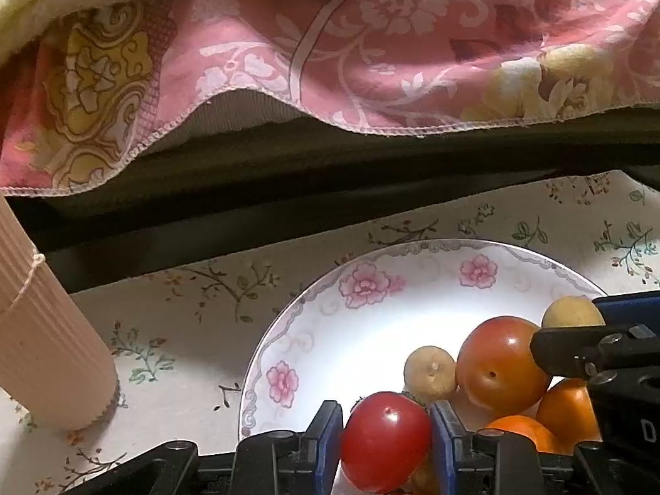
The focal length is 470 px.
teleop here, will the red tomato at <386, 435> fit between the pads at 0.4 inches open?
Nope.
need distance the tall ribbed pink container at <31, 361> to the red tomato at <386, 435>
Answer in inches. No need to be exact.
6
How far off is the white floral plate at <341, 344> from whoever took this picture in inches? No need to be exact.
9
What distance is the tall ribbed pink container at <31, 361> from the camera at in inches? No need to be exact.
6
